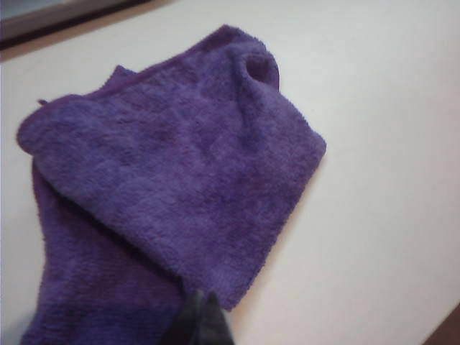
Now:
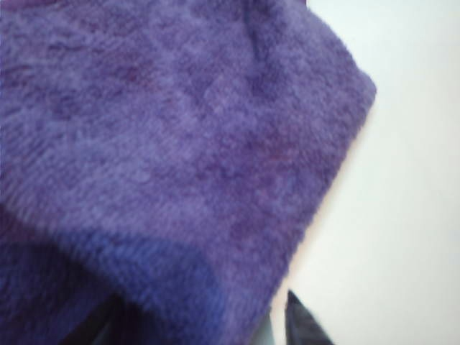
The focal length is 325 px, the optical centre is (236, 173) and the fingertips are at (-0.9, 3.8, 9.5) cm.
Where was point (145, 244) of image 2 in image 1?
[176, 238]
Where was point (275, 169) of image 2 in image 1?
[257, 196]
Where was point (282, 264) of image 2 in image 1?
[260, 256]
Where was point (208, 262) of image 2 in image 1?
[213, 254]
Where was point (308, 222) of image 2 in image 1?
[278, 230]
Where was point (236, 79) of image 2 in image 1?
[231, 138]
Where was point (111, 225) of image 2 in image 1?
[157, 226]
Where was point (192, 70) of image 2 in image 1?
[201, 132]
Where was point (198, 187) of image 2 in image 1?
[206, 208]
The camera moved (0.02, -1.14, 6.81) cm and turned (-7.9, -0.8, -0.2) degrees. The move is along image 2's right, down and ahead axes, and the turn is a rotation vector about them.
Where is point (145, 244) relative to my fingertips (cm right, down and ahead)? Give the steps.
Same point in image 1: (176, 238)
Lens distortion: small
With the camera's turn undone = (176, 238) rotated by (7.9, 0.8, 0.2) degrees = (182, 192)
Shift in y = 192 - 244 = -52 px
Pixels from centre = 192 - 173 = 19 px
Depth = (focal length × move down - pixels from centre × move ahead) / shift = (325 × (-1.14) - 19 × 6.81) / (-52) = (-370.5 - 129.39) / (-52) = -499.89 / (-52) = 9.6 cm
Right of the camera = (x - centre x) × depth / focal length = (145 - 236) × 9.6 / 325 = -2.7 cm
Down from the camera = (y - centre y) × depth / focal length = (244 - 173) × 9.6 / 325 = 2.1 cm
From the fingertips = (right, down, depth) - fingertips = (-2.7, 2.1, 9.6) - (-0.9, 3.8, 9.5) = (-1.8, -1.7, 0.1) cm
Would the fingertips close on that exact spot? maybe
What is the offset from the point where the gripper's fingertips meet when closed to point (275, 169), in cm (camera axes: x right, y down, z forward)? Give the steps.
Same point in image 1: (257, 196)
Lens distortion: small
With the camera's turn undone = (257, 196) rotated by (7.9, 0.8, 0.2) degrees = (262, 151)
Shift in y = 151 - 169 = -18 px
Pixels from centre = 151 - 173 = -22 px
Depth = (focal length × move down - pixels from centre × move ahead) / shift = (325 × (-1.14) - (-22) × 6.81) / (-18) = (-370.5 - (-149.82)) / (-18) = -220.68 / (-18) = 12.3 cm
Right of the camera = (x - centre x) × depth / focal length = (275 - 236) × 12.3 / 325 = 1.5 cm
Down from the camera = (y - centre y) × depth / focal length = (169 - 173) × 12.3 / 325 = -0.2 cm
From the fingertips = (right, down, depth) - fingertips = (1.5, -0.2, 12.3) - (-0.9, 3.8, 9.5) = (2.4, -4.0, 2.8) cm
Would the fingertips close on that exact spot? no
